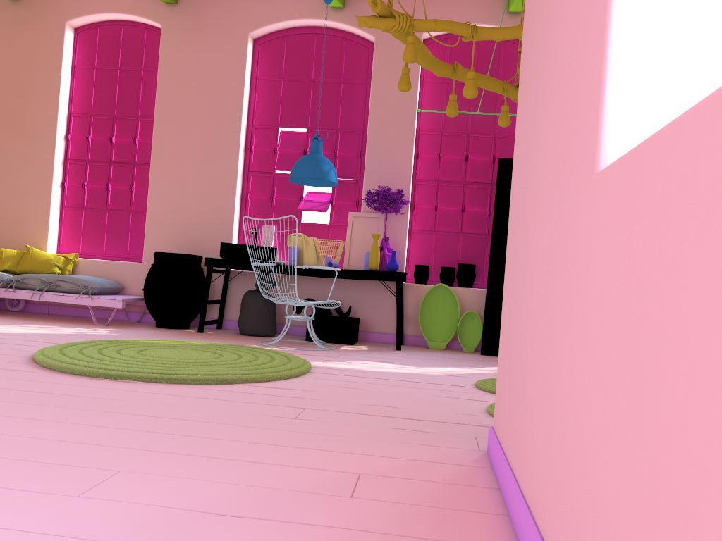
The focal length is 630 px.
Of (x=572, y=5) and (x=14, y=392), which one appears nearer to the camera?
(x=572, y=5)

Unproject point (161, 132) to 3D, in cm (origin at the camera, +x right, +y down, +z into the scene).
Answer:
(-240, -175, 751)

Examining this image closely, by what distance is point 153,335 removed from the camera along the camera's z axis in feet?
20.1

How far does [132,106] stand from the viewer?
307 inches

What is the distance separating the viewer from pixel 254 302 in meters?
6.76

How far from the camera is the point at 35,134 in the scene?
7687 millimetres

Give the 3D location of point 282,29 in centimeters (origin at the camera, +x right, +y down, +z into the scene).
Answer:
(-95, -300, 757)

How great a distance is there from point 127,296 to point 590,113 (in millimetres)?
6571

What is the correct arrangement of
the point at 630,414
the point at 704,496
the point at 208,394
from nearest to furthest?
the point at 704,496, the point at 630,414, the point at 208,394

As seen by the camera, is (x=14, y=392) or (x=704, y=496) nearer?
(x=704, y=496)

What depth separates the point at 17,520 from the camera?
160 cm

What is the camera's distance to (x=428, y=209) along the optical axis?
7359mm

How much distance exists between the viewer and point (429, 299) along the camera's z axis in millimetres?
7017

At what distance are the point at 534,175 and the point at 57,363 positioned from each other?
3103 millimetres

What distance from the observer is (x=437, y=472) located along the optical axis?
7.49 feet

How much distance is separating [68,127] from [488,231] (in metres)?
5.36

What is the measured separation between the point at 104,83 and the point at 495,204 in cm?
506

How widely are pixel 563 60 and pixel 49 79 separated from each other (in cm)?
767

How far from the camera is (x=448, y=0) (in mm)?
7157

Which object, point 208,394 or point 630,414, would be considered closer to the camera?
point 630,414

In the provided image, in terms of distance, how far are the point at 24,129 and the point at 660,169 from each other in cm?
839

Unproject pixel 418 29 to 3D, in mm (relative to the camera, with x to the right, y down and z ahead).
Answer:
(379, -1637, 4128)

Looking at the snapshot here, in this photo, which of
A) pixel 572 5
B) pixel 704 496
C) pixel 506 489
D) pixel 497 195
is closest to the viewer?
pixel 704 496
